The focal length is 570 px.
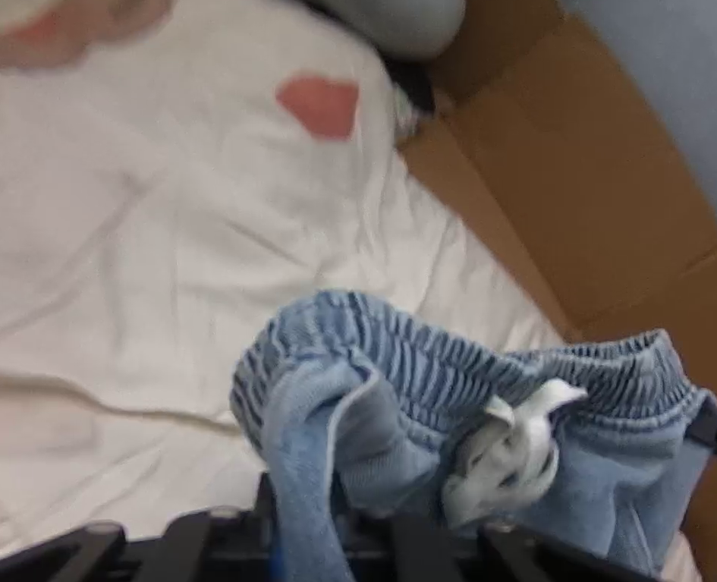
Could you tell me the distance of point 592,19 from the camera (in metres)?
0.549

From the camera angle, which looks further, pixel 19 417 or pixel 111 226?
pixel 111 226

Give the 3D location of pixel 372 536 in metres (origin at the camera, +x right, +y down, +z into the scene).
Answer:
(0.003, 0.044, 0.096)

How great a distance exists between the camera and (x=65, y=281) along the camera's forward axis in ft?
0.885

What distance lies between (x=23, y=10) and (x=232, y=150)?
191mm

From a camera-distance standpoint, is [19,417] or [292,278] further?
[292,278]

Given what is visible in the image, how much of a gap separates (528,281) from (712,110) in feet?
0.979

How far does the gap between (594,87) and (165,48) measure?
446 millimetres

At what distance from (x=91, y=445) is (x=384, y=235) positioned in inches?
10.63

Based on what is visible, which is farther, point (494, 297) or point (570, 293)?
point (570, 293)

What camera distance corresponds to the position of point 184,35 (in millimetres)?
363

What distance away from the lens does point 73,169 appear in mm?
294

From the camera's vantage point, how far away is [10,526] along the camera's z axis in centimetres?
20.7

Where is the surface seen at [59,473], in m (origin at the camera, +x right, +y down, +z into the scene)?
(-0.143, 0.086, 0.235)

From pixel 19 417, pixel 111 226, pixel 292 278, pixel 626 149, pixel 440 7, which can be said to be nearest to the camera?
pixel 19 417

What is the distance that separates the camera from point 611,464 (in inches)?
6.63

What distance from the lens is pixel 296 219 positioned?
0.384 meters

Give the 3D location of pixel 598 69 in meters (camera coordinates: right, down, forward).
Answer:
(0.266, -0.246, 0.547)

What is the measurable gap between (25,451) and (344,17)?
401mm

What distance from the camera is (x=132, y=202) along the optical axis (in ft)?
1.024

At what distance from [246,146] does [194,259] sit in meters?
0.094

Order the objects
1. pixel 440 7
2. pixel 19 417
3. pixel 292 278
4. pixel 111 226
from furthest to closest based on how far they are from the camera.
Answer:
pixel 440 7 → pixel 292 278 → pixel 111 226 → pixel 19 417

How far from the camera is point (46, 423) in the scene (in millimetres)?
240
